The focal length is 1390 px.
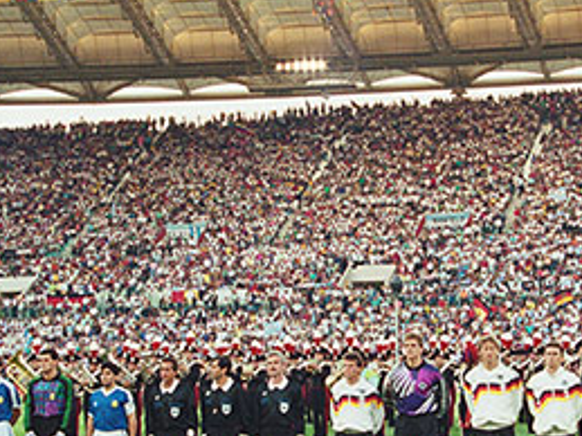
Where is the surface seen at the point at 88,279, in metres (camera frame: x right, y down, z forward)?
(-7.45, 2.29, 51.43)

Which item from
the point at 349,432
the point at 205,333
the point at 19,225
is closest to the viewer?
the point at 349,432

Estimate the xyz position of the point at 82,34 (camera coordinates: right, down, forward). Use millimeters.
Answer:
(-7773, -6780, 52646)

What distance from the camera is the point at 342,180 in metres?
54.8

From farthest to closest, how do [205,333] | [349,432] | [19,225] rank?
[19,225] > [205,333] > [349,432]

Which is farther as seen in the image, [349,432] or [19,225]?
[19,225]

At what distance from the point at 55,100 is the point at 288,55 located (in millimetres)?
10873

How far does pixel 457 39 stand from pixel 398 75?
4155 millimetres

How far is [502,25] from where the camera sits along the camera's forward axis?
50.8 meters

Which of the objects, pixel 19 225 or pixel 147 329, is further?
pixel 19 225

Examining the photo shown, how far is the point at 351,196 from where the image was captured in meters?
53.5

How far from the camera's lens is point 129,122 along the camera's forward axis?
6206cm

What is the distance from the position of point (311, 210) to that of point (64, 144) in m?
13.8

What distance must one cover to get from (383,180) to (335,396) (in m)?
38.2

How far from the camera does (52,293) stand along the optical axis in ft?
167

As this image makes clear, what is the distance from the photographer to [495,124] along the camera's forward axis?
182ft

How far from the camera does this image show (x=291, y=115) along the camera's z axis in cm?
6040

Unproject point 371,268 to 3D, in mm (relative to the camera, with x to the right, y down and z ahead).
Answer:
(2805, 1759, 48223)

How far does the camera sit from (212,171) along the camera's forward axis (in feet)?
188

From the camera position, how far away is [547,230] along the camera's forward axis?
4811cm

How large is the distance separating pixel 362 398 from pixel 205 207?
3933cm

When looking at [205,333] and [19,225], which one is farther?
[19,225]

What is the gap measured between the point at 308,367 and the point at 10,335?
900 inches
